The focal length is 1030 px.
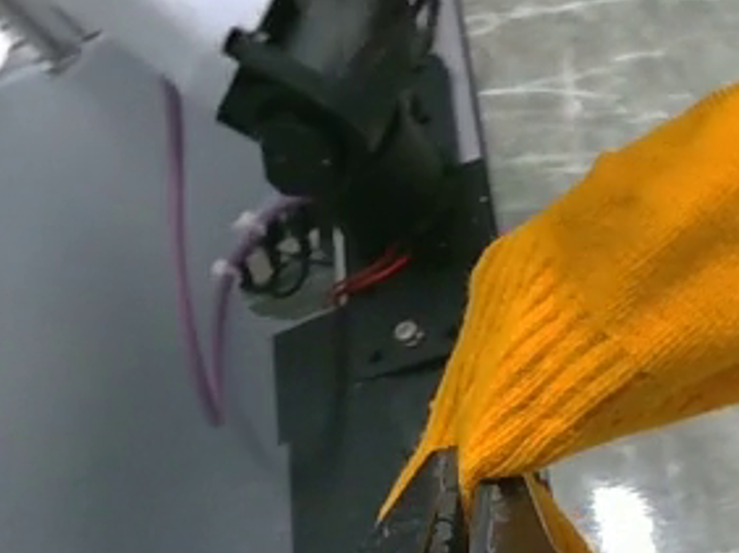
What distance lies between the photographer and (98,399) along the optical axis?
596 millimetres

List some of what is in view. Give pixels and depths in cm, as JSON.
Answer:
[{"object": "orange sock", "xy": [714, 273], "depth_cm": 12.5}]

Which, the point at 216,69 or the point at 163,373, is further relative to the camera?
the point at 163,373

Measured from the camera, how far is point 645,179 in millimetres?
130

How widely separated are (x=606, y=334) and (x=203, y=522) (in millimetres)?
422

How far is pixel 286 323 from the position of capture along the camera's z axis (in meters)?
0.554

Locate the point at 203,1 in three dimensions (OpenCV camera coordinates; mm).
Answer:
(-65, -109, 430)

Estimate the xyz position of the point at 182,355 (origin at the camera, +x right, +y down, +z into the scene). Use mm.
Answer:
(-101, 44, 582)

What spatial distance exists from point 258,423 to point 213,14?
0.205 meters

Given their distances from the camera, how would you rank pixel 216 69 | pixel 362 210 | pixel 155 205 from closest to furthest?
pixel 216 69 → pixel 362 210 → pixel 155 205

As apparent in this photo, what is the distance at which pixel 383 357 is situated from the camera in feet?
1.661

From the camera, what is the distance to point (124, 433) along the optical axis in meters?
0.573

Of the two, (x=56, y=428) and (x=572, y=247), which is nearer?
(x=572, y=247)

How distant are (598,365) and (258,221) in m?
0.482

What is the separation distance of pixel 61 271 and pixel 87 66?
181 mm

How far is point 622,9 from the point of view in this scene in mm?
564

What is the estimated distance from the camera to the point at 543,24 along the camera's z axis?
1.924 ft

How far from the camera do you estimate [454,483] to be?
0.405ft
